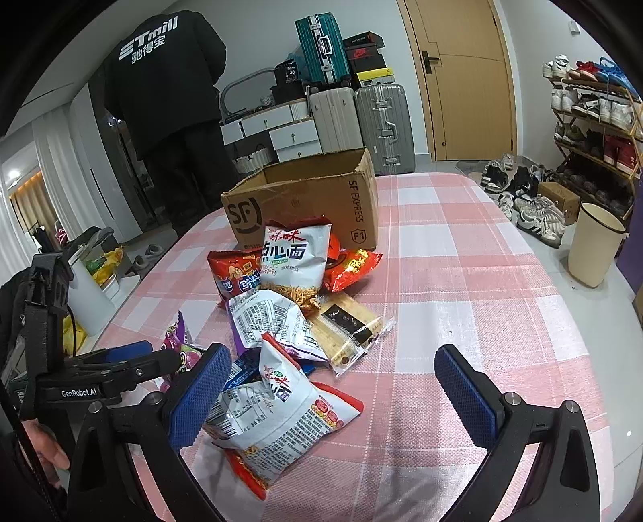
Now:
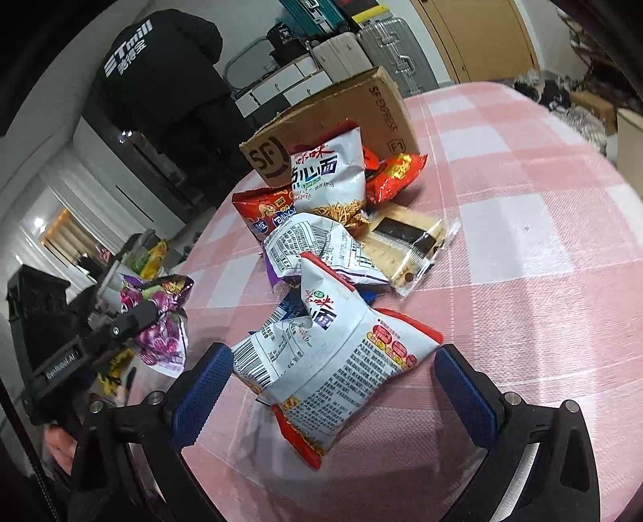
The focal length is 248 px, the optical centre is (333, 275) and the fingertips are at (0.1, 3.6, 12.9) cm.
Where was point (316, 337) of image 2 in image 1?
[277, 407]
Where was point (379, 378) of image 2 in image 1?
[317, 435]
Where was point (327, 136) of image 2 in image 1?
[302, 223]
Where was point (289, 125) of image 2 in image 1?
[270, 192]
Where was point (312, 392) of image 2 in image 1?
[269, 444]
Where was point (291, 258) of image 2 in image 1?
[256, 332]
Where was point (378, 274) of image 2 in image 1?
[321, 353]
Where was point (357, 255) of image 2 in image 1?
[306, 335]
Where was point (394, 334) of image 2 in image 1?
[329, 406]
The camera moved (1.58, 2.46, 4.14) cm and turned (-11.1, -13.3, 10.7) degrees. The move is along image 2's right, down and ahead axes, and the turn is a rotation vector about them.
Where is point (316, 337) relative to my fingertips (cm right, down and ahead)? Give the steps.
Same point in image 1: (277, 407)
Lens distortion: too large to triangulate
Depth ~ 11.1 cm
Right of the camera = (x - centre x) * depth / focal length = (316 - 333) * 11.1 / 248 = -0.8 cm
Down from the camera = (y - centre y) * depth / focal length = (337 - 275) * 11.1 / 248 = 2.8 cm
Offset = (right, down, depth) - fingertips = (-0.8, 2.8, 11.1) - (0.1, 3.6, 12.9) = (-0.9, -0.8, -1.8) cm
Between the fingers? maybe
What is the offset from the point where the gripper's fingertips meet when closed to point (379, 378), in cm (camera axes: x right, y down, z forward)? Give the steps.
Same point in image 1: (317, 435)
Lens distortion: too large to triangulate
Depth ~ 11.4 cm
Right of the camera ~ 2.3 cm
Down from the camera ~ 5.1 cm
Offset = (right, down, depth) - fingertips = (2.3, 5.1, 11.4) - (0.1, 3.6, 12.9) = (2.2, 1.5, -1.5) cm
Between the fingers? maybe
